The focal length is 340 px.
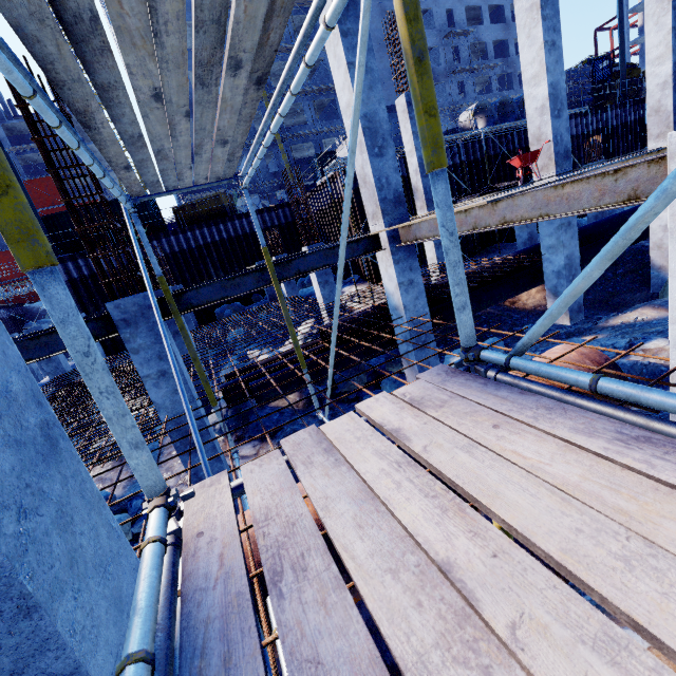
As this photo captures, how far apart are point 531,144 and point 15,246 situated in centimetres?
1059

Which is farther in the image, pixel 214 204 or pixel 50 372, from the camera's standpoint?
pixel 214 204

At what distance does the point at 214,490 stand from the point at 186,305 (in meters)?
5.10

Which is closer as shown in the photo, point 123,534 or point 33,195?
point 123,534

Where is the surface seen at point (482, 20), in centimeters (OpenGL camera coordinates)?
(1900, 4182, -4453)

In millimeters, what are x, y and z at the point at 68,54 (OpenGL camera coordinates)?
(-1331, 1399, -1667)

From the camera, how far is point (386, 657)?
3000mm

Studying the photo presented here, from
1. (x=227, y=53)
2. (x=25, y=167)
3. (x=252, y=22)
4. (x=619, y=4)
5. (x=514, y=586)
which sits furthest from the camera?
(x=25, y=167)

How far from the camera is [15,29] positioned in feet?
4.73

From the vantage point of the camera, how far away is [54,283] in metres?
1.00

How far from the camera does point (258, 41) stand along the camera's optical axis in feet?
6.69

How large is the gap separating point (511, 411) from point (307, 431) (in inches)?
32.6

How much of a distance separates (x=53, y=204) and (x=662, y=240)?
64149mm

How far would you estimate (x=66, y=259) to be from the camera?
61.5 ft

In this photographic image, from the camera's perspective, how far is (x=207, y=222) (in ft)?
69.8

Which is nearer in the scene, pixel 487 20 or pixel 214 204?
pixel 214 204

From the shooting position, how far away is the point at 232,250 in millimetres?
22078

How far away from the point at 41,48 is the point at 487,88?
66.8 metres

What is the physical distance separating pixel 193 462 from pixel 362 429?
557 cm

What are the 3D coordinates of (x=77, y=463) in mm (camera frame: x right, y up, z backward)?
(-1091, -524, -1416)

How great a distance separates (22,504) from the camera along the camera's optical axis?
3.37 ft

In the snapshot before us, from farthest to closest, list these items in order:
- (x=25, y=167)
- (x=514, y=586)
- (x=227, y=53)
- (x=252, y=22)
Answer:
1. (x=25, y=167)
2. (x=227, y=53)
3. (x=252, y=22)
4. (x=514, y=586)

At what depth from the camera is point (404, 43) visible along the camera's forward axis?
1.34 m
